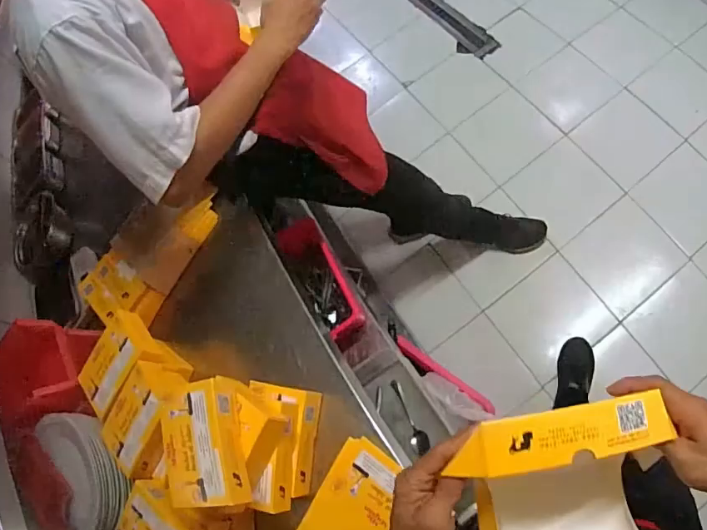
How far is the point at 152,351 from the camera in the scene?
75.3 cm

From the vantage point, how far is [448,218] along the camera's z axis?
1639 mm

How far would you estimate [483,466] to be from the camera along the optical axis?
0.37m

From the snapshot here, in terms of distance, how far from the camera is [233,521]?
68.6cm

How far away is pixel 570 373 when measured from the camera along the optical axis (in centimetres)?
132.1

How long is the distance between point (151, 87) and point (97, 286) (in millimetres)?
510

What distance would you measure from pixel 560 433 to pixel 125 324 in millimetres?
667

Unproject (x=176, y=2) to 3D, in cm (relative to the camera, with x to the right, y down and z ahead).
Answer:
(-31.1, -42.1, 73.3)

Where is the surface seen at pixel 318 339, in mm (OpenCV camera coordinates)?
(-55, 114, 784)

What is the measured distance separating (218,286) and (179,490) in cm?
38.2

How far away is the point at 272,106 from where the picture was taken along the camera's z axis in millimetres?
825

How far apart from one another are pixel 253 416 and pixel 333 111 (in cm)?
59.6

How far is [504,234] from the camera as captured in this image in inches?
60.74

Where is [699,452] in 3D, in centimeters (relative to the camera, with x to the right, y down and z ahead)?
(26.4, 15.5, 31.6)

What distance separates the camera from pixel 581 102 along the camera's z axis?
5.058 ft

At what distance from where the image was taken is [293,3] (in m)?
0.67
